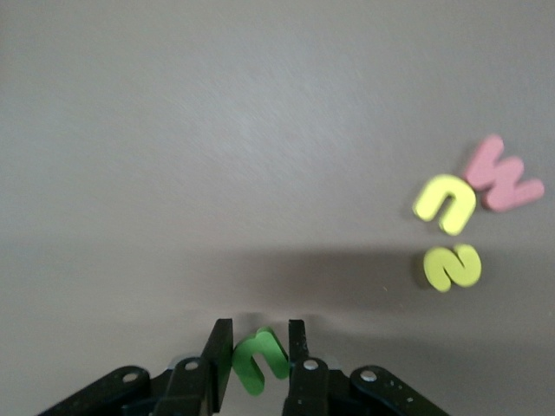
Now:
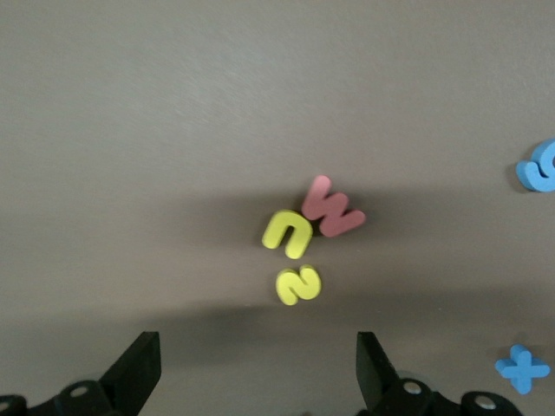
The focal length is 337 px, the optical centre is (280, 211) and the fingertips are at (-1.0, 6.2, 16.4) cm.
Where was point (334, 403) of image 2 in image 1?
out of view
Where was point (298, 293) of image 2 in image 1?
[452, 276]
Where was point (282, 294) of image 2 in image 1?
[431, 275]
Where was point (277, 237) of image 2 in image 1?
[432, 205]
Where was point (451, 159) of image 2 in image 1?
out of view
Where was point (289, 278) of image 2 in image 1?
[442, 256]
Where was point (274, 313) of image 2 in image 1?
[419, 300]
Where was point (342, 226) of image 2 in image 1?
[514, 197]
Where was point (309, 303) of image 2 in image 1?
[466, 290]
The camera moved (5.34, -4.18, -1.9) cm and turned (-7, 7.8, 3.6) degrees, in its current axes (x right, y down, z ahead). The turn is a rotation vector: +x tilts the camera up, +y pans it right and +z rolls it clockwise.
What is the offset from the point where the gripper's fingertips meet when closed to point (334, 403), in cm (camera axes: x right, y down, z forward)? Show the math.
In image 1: out of view, so can't triangulate
Depth ~ 21.7 cm
Right of the camera = (x - centre x) * depth / focal length = (334 - 280) * 21.7 / 337 = 3.5 cm
Down from the camera = (y - centre y) * depth / focal length = (403 - 211) * 21.7 / 337 = 12.4 cm
Offset = (right, down, depth) - fingertips = (3.5, 12.4, 21.7) - (-1.0, 6.2, 16.4) = (4.5, 6.2, 5.3) cm
Between the fingers? no
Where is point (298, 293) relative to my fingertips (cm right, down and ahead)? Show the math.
In image 1: (452, 276)
Lens distortion: small
With the camera's turn undone = (452, 276) rotated by (7, -7.8, -3.6) degrees = (398, 223)
Parallax in x = 398 - 298 = 100 px
Pixels from centre = 398 - 280 = 118 px
Depth = (focal length * move right - pixels from centre * move ahead) / parallax = (337 * 5.34 - 118 * (-1.9)) / 100 = (1799.58 - (-224.2)) / 100 = 2023.78 / 100 = 20.2 cm
Right of the camera = (x - centre x) * depth / focal length = (298 - 280) * 20.2 / 337 = 1.1 cm
Down from the camera = (y - centre y) * depth / focal length = (293 - 211) * 20.2 / 337 = 4.9 cm
Offset = (right, down, depth) - fingertips = (1.1, 4.9, 20.2) - (-1.0, 6.2, 16.4) = (2.1, -1.3, 3.8) cm
Between the fingers? no
